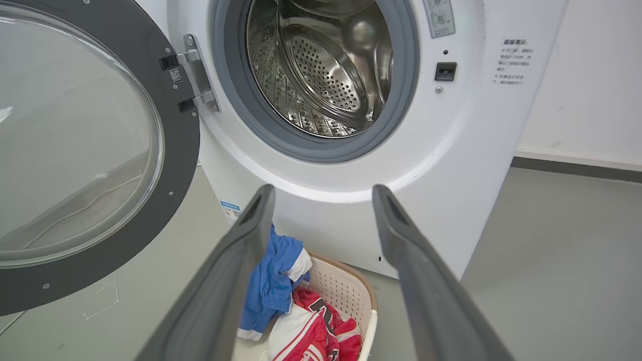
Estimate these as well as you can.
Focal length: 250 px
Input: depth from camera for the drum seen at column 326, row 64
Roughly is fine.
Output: 74 cm.
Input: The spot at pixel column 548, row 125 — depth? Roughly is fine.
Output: 76 cm.
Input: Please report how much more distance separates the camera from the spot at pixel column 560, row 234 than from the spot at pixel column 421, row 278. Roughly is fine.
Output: 57 cm.
